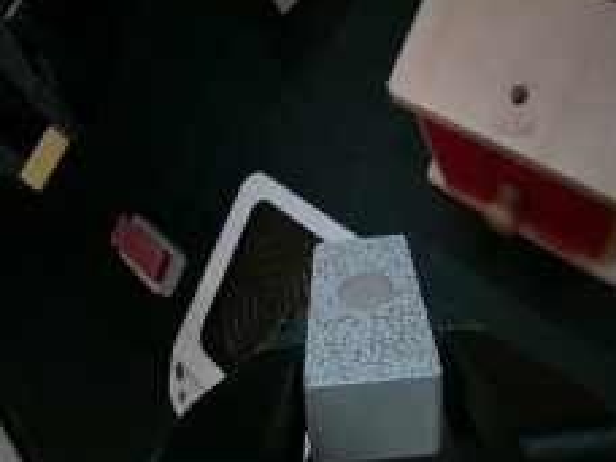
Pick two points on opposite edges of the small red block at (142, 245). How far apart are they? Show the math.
Actual span ≈ 2.8 cm
Edges: (131, 257), (150, 238)
Apparent span = √((150 - 131)² + (257 - 238)²) = 27 px
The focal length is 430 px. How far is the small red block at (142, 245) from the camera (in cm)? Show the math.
Distance = focal length · actual span / apparent span = 430 · 2.8 / 27 = 44.6 cm
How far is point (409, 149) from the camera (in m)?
0.355
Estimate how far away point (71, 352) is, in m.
0.499
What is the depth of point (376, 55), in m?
0.389
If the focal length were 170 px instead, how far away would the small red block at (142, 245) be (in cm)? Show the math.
Distance = focal length · actual span / apparent span = 170 · 2.8 / 27 = 17.6 cm
